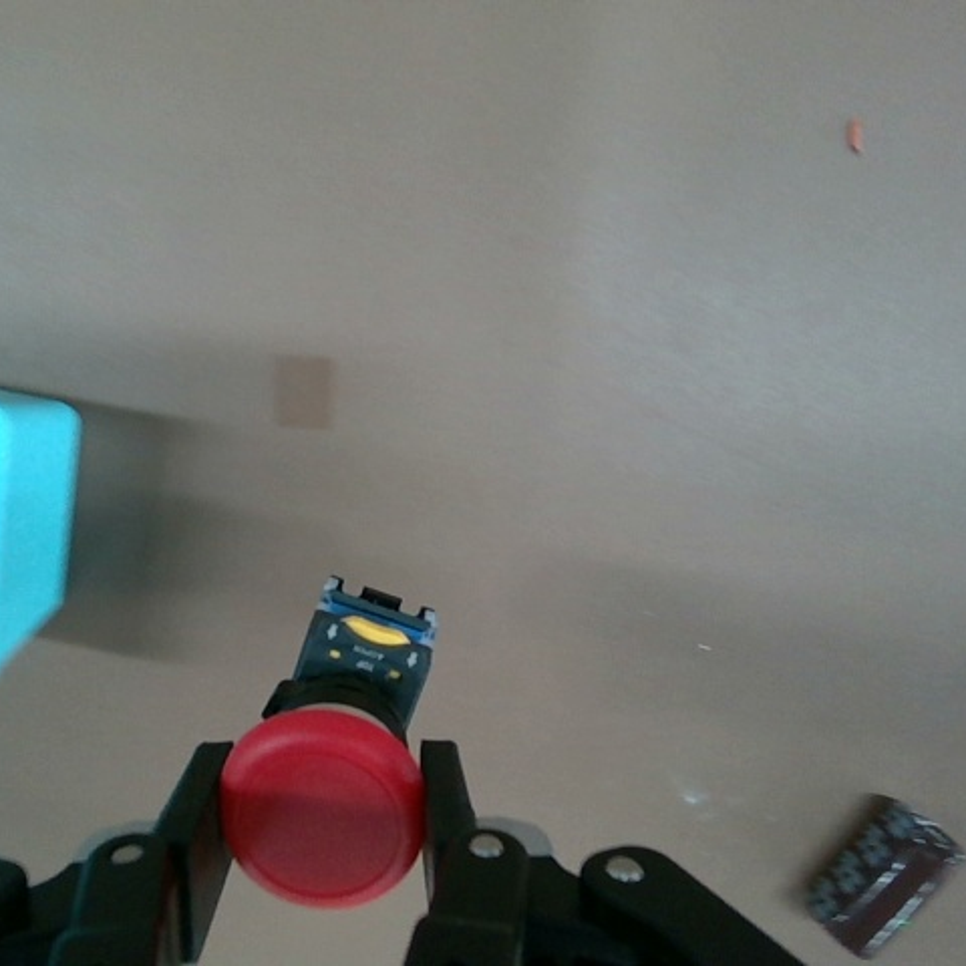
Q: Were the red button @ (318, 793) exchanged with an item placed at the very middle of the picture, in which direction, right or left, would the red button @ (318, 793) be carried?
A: Right.
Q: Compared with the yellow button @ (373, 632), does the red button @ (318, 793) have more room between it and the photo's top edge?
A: Yes.
